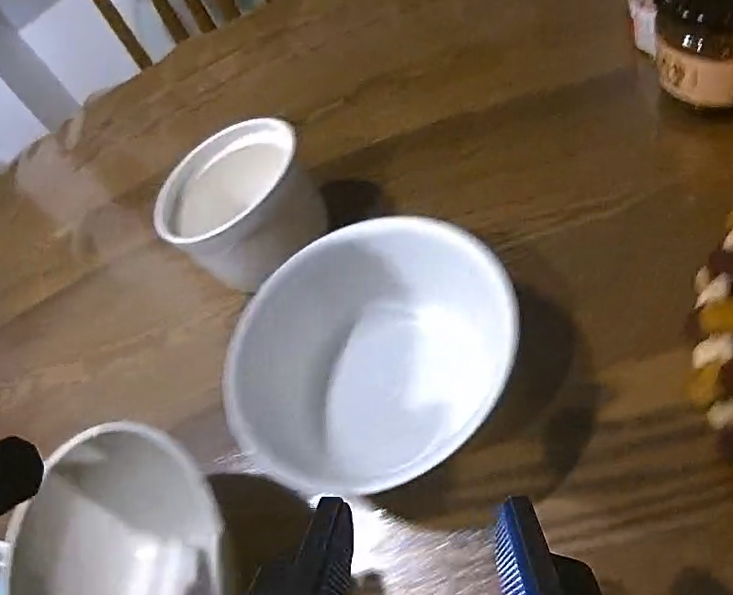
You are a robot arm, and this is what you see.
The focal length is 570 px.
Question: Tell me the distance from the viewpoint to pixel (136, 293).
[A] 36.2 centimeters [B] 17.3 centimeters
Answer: [A]

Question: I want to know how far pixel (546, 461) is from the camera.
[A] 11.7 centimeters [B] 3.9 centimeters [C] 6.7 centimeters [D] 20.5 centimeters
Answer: [D]

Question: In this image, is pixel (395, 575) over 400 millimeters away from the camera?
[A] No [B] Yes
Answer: [A]

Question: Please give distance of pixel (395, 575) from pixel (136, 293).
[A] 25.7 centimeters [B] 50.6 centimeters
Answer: [A]

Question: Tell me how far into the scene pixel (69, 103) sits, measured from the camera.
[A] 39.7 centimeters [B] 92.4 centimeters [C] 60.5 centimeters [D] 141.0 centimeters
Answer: [D]

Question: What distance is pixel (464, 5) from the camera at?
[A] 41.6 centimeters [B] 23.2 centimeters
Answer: [A]

